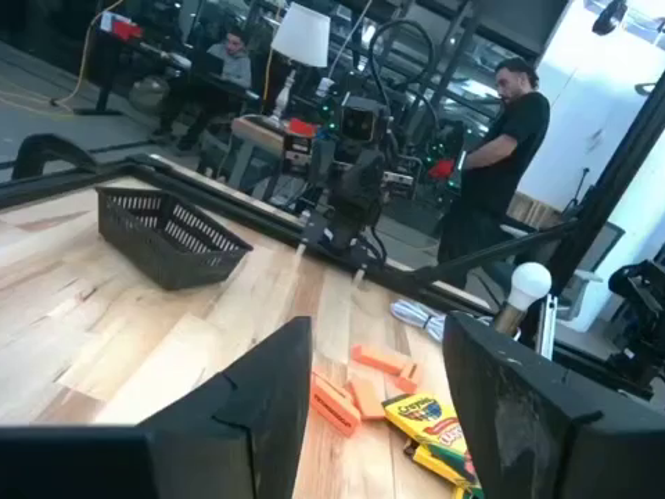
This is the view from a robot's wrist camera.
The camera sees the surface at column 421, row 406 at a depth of 17 inches.
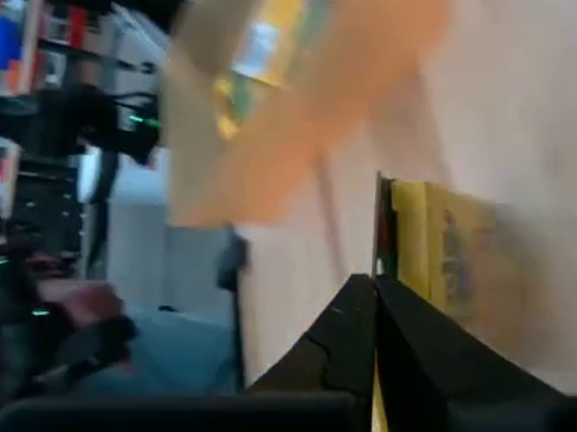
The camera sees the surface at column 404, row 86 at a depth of 10 inches.
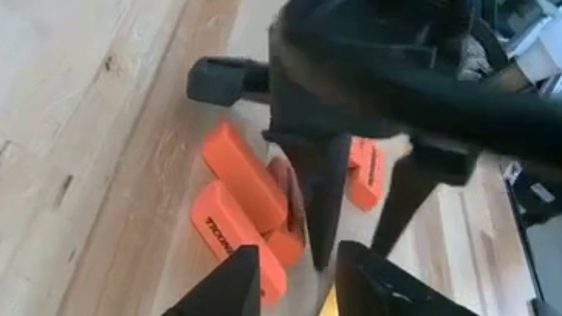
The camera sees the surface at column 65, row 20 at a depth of 9 inches.
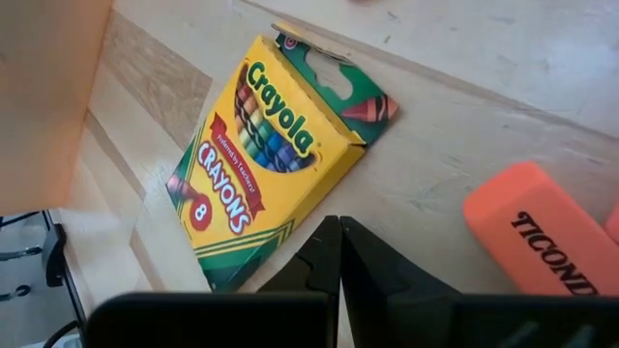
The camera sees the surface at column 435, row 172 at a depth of 4 inches.
